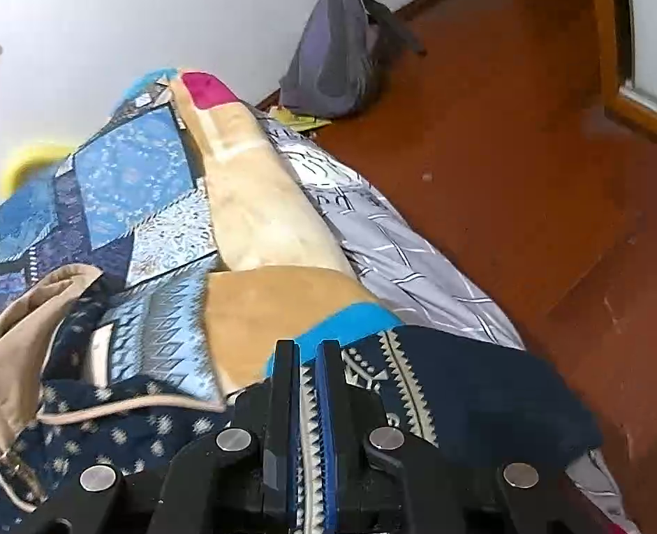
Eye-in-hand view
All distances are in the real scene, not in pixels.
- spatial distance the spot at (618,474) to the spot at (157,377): 70.6 centimetres
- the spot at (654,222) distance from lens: 72.2 centimetres
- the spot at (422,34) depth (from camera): 146.5 centimetres
